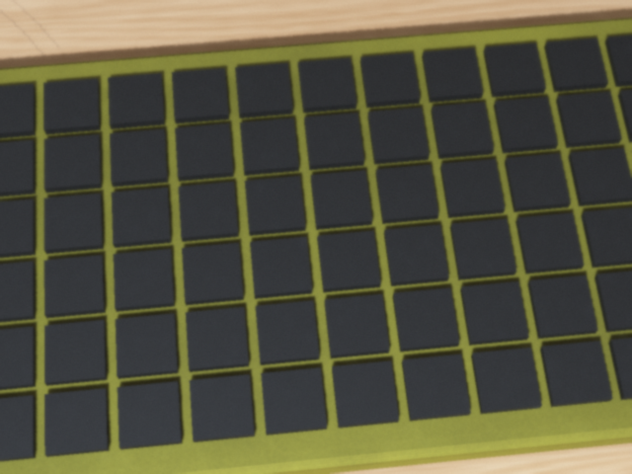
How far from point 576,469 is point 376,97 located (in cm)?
12.0

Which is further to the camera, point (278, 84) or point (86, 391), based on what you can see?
point (278, 84)

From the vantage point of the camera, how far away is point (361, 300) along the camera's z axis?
0.942 feet

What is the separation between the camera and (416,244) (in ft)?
0.964

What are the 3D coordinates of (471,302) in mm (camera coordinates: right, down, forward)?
(43, 18, 287)

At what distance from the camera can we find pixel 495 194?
0.985 feet

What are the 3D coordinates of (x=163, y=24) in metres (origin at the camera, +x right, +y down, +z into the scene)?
(-0.050, -0.069, 0.341)

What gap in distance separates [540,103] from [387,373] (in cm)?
9.5

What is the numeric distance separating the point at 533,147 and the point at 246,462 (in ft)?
0.402

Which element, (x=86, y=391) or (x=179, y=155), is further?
(x=179, y=155)

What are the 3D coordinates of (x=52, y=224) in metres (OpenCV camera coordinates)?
(-0.074, -0.003, 0.295)

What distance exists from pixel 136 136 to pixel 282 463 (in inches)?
4.08

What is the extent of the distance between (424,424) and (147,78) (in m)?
0.130

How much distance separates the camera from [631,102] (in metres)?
0.312

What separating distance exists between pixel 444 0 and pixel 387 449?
0.503 ft

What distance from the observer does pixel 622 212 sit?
0.298 meters

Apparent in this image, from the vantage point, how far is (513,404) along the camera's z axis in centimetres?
27.7

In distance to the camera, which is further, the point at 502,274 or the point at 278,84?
the point at 278,84

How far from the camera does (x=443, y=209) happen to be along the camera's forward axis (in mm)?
301

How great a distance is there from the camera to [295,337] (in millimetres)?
283

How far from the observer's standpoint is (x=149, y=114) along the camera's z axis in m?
0.309
